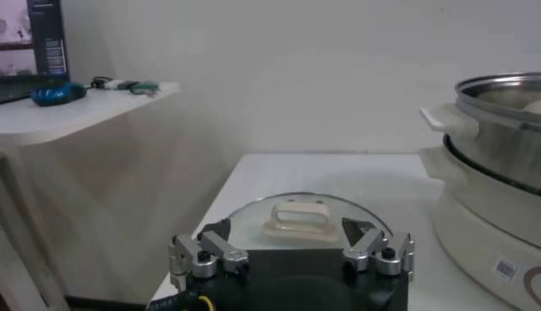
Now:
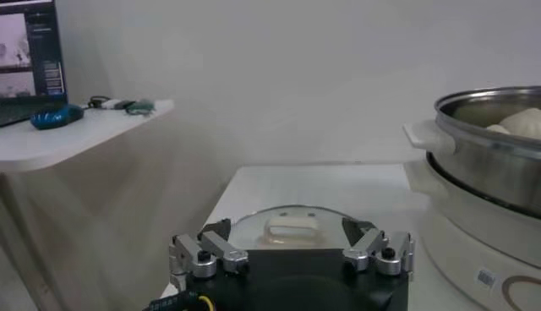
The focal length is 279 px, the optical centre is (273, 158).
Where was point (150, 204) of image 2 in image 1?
[153, 190]
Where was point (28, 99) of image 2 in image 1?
[29, 77]
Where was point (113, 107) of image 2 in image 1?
[117, 88]
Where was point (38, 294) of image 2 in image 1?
[39, 278]
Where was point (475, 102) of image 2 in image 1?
[496, 88]
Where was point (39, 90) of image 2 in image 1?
[40, 69]
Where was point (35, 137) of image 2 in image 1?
[35, 113]
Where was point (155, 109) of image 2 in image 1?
[160, 90]
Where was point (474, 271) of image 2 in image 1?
[493, 262]
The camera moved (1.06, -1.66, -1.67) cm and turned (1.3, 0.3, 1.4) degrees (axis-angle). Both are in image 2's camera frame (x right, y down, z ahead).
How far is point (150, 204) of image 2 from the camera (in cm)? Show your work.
In image 1: (153, 190)
Lens distortion: small
With the camera's turn undone = (153, 190) rotated by (-1.3, -0.3, -1.4) degrees = (152, 199)
Disparity in y = 199 − 204 = -5 px, too small to triangulate
Depth by eye ≈ 87.9 cm
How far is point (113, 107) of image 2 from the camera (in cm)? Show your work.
In image 1: (117, 88)
Lens distortion: small
With the camera's turn undone = (117, 88) rotated by (-1.3, -0.3, -1.4) degrees = (114, 98)
Disparity in y = 98 − 107 = -9 px, too small to triangulate
Depth by eye ≈ 58.7 cm
